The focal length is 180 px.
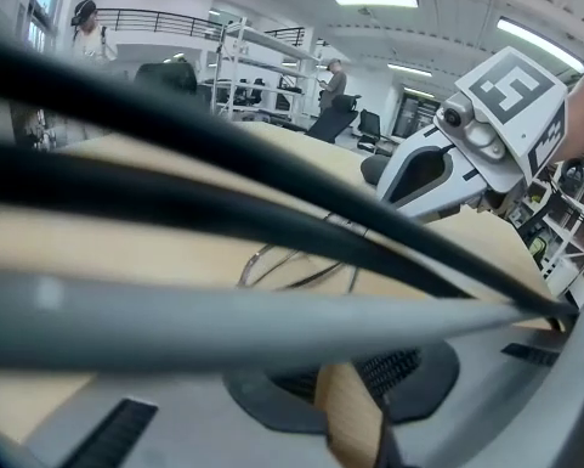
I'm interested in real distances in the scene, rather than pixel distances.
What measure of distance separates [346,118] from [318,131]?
0.28 meters

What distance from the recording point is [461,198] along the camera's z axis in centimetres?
10.1

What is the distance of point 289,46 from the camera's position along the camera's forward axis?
233.1 centimetres

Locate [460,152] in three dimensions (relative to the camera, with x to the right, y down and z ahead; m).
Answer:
(0.138, -0.065, 0.102)

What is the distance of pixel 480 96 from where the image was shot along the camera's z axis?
6.6 cm

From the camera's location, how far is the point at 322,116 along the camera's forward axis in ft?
4.85

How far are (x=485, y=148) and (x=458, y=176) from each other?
31 mm

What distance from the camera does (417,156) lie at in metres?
0.14

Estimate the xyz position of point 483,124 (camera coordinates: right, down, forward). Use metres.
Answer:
(0.143, -0.080, 0.075)

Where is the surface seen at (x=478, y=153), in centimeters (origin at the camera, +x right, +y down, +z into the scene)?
(14.2, -5.8, 8.6)

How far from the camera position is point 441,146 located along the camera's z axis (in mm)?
118

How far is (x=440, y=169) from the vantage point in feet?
0.44

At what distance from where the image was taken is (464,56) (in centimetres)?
153.1

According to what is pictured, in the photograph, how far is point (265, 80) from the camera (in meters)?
4.73
